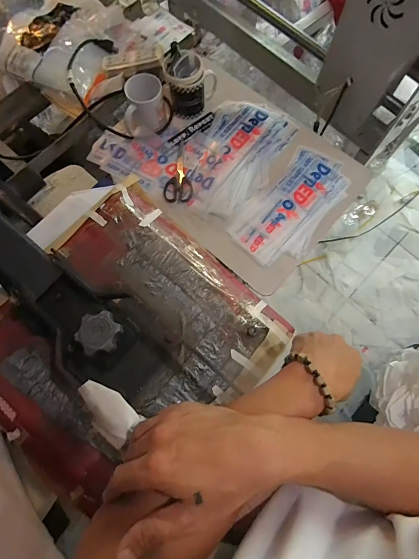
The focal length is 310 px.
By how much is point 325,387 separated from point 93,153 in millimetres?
702

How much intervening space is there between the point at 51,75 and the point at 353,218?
1307 millimetres

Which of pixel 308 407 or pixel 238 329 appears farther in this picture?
pixel 238 329

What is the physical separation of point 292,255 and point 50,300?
1.559 ft

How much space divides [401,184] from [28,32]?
156.0cm

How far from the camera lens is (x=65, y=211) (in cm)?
53.8

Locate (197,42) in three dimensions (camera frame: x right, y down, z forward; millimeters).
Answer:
(-48, -941, 1247)

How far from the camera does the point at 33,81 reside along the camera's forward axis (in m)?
0.751

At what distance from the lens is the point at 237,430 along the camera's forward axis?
25.9cm

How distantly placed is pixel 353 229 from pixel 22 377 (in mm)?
1452

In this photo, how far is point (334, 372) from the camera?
0.319 m

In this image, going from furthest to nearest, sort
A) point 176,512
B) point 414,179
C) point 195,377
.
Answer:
1. point 414,179
2. point 195,377
3. point 176,512

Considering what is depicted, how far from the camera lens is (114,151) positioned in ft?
2.417

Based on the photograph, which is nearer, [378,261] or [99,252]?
[99,252]

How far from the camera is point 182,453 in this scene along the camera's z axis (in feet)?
0.822

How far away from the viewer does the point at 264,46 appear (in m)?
0.910

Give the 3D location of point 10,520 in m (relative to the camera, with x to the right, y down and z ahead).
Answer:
(-0.298, 0.359, 0.469)

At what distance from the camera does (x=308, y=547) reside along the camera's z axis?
0.261 meters

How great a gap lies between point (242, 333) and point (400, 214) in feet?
4.567

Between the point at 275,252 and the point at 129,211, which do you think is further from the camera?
the point at 275,252

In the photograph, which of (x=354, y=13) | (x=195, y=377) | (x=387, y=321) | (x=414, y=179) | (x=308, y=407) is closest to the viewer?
(x=308, y=407)

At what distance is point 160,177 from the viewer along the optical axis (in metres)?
0.718

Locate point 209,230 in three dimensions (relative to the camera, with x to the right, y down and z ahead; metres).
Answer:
(0.001, -0.106, 0.687)
